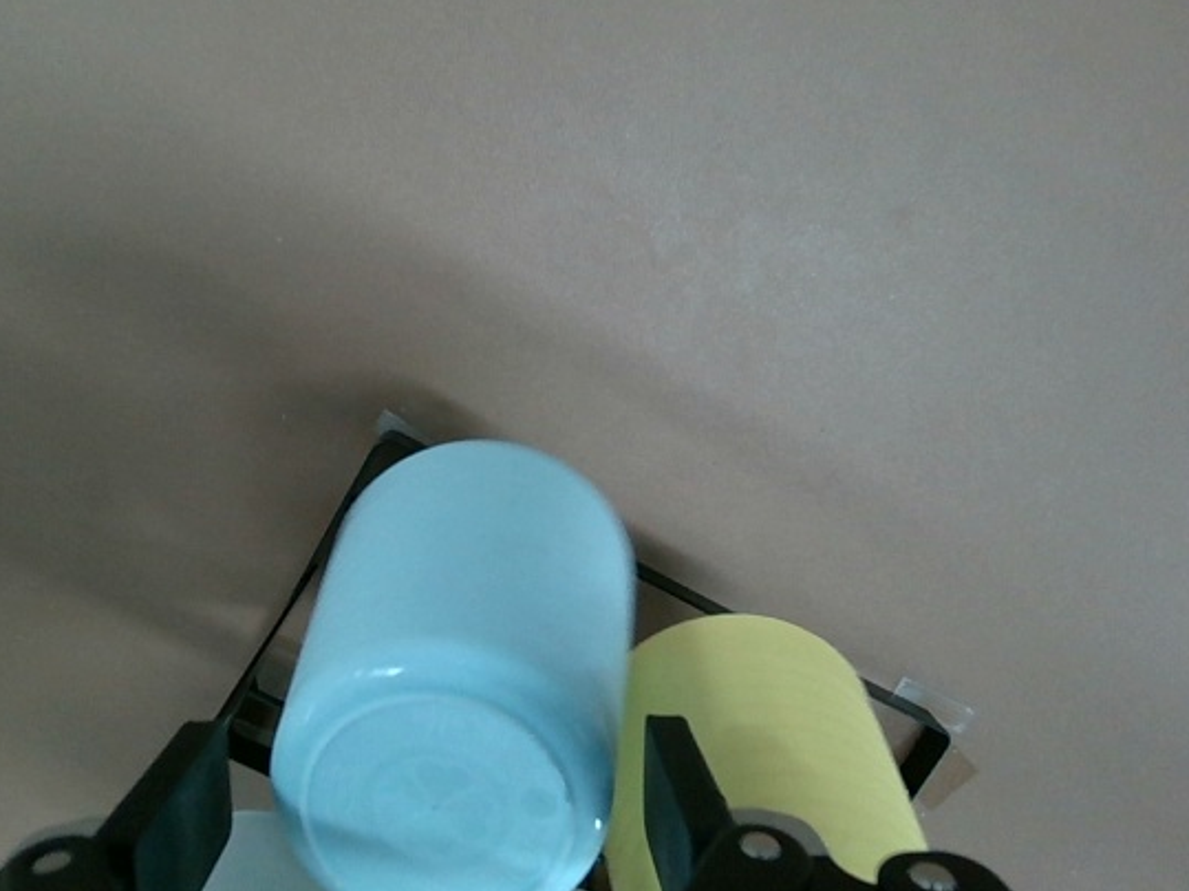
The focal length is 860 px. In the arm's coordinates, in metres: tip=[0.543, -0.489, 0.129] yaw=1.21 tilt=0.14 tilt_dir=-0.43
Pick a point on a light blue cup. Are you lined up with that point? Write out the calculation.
Light blue cup: at (448, 735)
Where the gripper would land: (438, 747)
Offset right in the image ≈ 0.004 m
Offset up in the image ≈ 0.013 m
Image right, in the arm's axes = (cos(yaw), sin(yaw)) = (cos(1.21), sin(1.21)) = (0.353, 0.936)
Image up, in the arm's axes = (-sin(yaw), cos(yaw)) = (-0.936, 0.353)
Move = offset right × image right + offset up × image up = 0.004 × (0.353, 0.936) + 0.013 × (-0.936, 0.353) = (-0.011, 0.008) m
Target = tip + move = (0.543, -0.489) + (-0.011, 0.008) = (0.532, -0.481) m
Length of the move = √((-0.011)² + 0.008²) = 0.014 m
Lined up (within 0.02 m)? 0.014 < 0.02, so yes
